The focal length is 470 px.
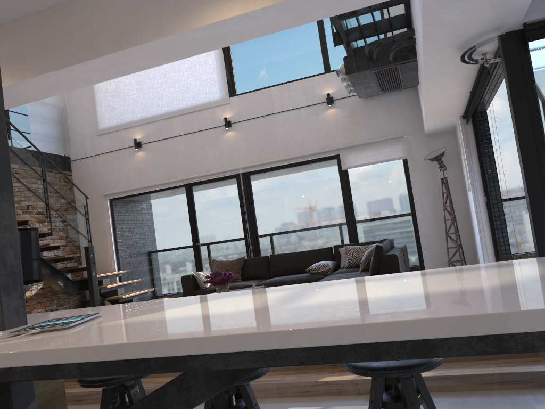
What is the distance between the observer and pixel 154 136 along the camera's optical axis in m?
8.16

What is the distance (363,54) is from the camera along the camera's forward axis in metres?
4.83

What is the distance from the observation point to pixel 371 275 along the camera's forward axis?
481 centimetres

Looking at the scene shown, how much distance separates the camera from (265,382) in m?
3.33

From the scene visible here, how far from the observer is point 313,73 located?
24.1 ft

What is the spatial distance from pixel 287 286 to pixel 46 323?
2.60 feet

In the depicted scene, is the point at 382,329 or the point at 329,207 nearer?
the point at 382,329

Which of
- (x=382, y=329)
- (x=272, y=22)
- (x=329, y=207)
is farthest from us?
(x=329, y=207)

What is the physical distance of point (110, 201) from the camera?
847cm

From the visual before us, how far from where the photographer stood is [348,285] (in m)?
1.46

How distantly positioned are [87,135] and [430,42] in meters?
7.00

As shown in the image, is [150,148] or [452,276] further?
[150,148]

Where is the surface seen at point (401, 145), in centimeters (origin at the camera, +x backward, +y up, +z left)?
(-685, 96, -187)

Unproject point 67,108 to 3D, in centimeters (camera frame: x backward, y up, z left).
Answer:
(-874, 191, 380)

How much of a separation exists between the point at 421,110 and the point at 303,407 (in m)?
4.77

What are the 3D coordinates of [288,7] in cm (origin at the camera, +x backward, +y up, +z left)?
(-277, 120, -10)

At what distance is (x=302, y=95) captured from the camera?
7337 millimetres

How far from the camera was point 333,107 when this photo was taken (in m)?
7.18

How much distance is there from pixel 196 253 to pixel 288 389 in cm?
491

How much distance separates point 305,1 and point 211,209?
542 centimetres

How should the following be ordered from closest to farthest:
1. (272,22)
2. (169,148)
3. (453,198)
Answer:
(272,22)
(453,198)
(169,148)

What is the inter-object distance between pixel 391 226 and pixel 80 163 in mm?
5644

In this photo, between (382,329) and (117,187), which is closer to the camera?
(382,329)
